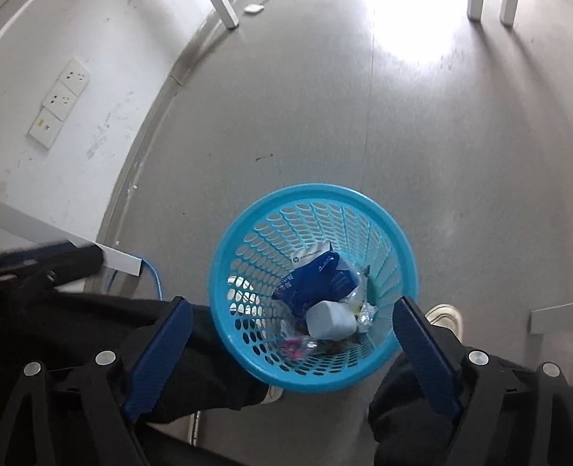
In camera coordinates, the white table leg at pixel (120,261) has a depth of 0.671 m.
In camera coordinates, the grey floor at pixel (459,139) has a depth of 0.568 m.
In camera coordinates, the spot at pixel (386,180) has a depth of 0.597 m.
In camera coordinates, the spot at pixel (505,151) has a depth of 0.519 m.
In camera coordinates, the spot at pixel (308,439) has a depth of 0.477 m.
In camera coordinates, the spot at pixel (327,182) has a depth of 0.640 m.
